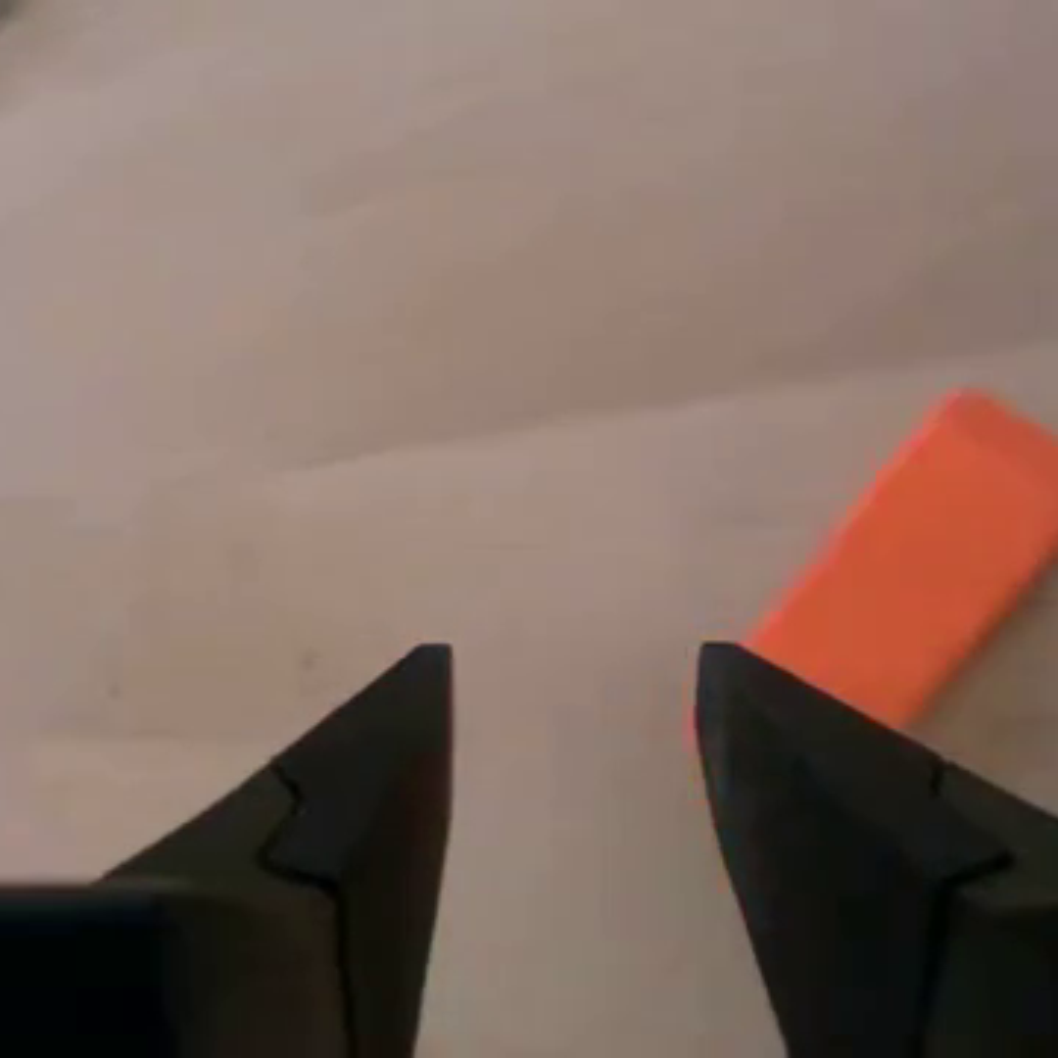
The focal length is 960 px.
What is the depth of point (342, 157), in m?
0.171
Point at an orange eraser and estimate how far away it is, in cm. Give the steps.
Pixel: (985, 495)
Opposite edges: (859, 505), (1001, 619)
Span in the image = sqrt((1001 - 859)^2 + (619 - 505)^2) = 182 px
Actual span: about 2.1 cm
Depth = focal length * actual span / span in the image = 960 * 2.1 / 182 = 11.1 cm
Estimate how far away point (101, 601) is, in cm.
18.8
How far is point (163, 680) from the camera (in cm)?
17.9
